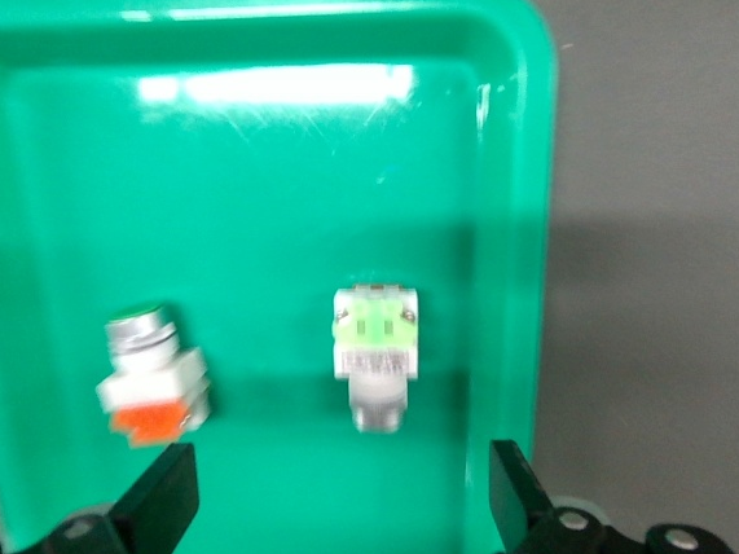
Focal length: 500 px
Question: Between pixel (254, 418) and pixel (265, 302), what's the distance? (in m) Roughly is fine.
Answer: approx 0.07 metres

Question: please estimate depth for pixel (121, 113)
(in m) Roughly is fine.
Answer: Approximately 0.23 metres.

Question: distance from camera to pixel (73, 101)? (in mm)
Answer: About 232 millimetres from the camera.

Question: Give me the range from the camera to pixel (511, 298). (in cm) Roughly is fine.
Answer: Maybe 21 centimetres.

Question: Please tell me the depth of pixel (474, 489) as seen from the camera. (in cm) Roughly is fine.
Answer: I'd say 25 centimetres.

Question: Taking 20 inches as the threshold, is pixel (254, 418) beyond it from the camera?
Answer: no

